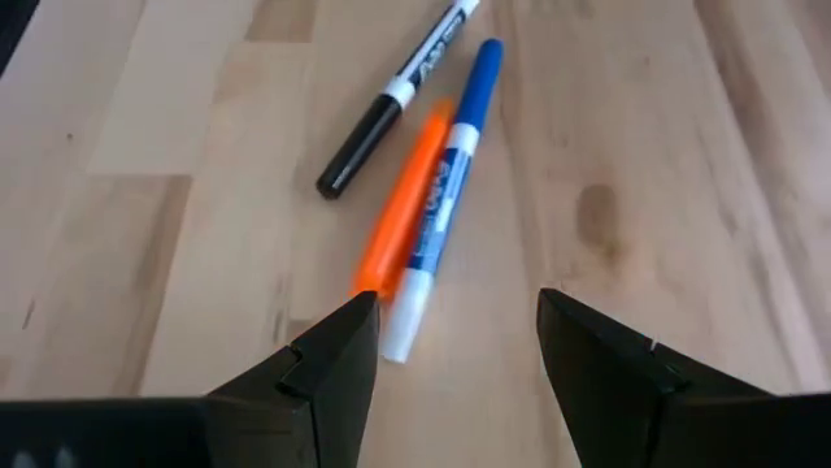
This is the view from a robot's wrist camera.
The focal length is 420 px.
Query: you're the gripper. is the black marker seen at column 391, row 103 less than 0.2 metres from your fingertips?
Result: Yes.
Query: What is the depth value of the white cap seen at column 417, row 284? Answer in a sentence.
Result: The estimated depth of the white cap seen at column 417, row 284 from the camera is 0.138 metres.
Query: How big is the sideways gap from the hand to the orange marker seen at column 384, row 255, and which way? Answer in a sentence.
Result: To line the gripper up with the orange marker seen at column 384, row 255, it needs to move 0.024 metres to the left.
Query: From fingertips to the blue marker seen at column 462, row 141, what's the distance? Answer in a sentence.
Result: Measured at the fingertips, my distance to the blue marker seen at column 462, row 141 is 0.072 metres.
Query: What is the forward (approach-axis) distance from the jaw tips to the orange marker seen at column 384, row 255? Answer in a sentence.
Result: Along where the gripper points, the separation between its tips and the orange marker seen at column 384, row 255 is 0.034 metres.
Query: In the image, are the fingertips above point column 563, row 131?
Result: No.
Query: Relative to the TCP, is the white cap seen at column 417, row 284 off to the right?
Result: No.
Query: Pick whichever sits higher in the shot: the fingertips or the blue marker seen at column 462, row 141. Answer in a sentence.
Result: The blue marker seen at column 462, row 141 is higher in the shot.
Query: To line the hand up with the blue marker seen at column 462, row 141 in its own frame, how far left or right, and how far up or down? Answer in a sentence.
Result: The sideways and vertical offset from the gripper's axis to the blue marker seen at column 462, row 141 is 0.004 metres to the right and 0.032 metres up.
